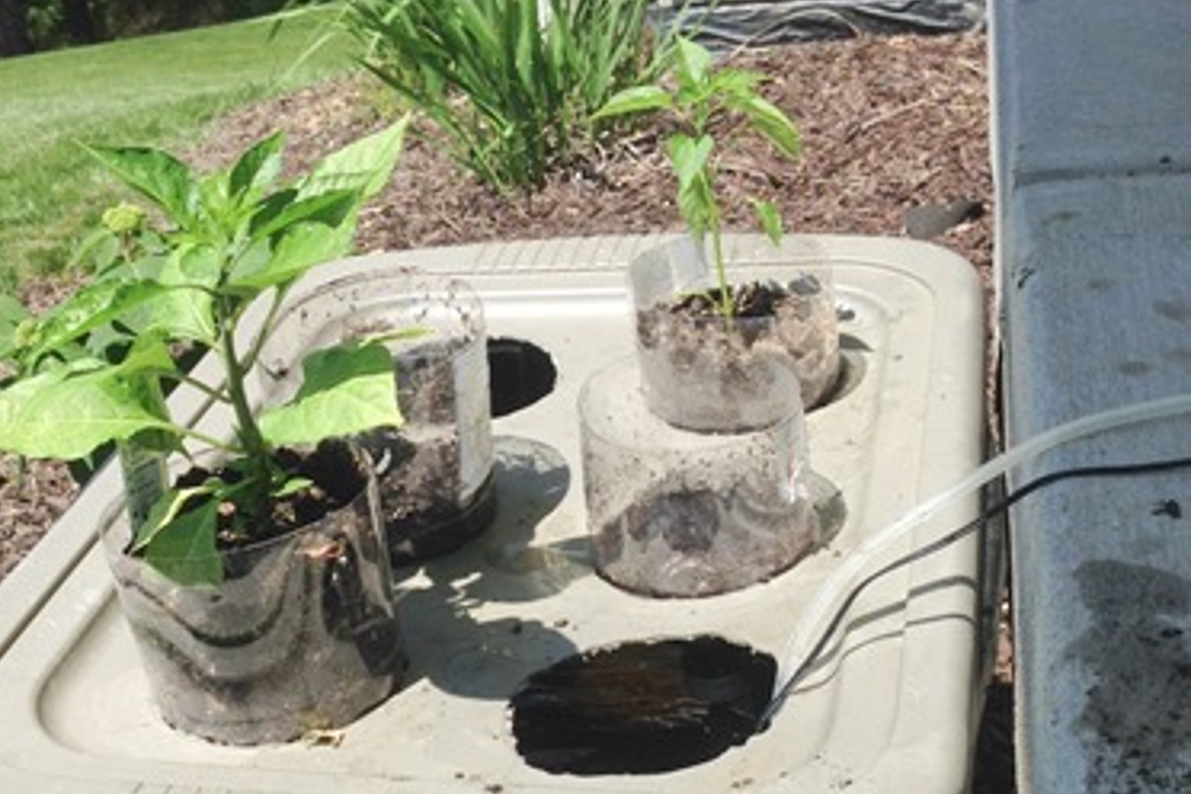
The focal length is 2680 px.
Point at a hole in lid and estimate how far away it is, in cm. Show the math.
Location: (641, 705)
Edges: (513, 728), (773, 683)
Size in the image = sqrt((773 - 513)^2 + (728 - 683)^2) = 264 px
Real size: about 11.2 cm
Depth = focal length * real size / size in the image = 2680 * 11.2 / 264 = 113.7 cm
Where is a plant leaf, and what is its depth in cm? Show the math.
Location: (337, 395)
Edges: (267, 437), (395, 363)
Size in the image = sqrt((395 - 267)^2 + (437 - 363)^2) = 148 px
Real size: about 5.9 cm
Depth = focal length * real size / size in the image = 2680 * 5.9 / 148 = 106.8 cm
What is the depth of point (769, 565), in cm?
121.0
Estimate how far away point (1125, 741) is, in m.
0.875
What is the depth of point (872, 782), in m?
1.010
